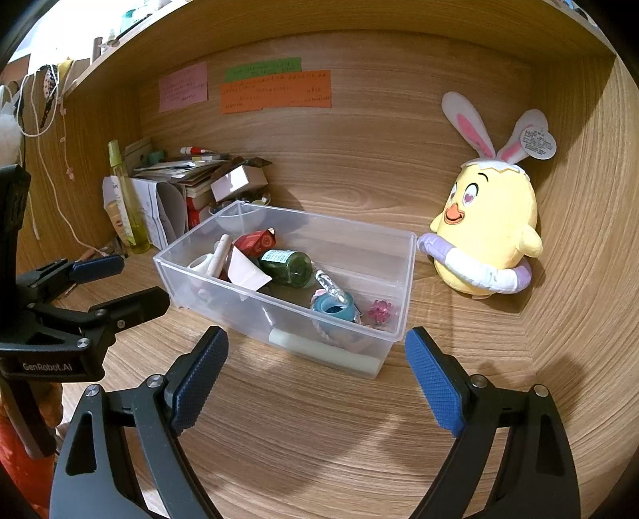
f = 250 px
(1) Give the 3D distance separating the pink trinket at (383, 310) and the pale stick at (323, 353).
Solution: 3.7 inches.
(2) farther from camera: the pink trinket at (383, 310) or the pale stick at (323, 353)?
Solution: The pink trinket.
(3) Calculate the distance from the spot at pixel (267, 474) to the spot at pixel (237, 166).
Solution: 15.8 inches.
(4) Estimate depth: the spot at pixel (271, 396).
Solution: 7.6 inches.
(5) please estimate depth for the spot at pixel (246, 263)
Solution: 9.8 inches.
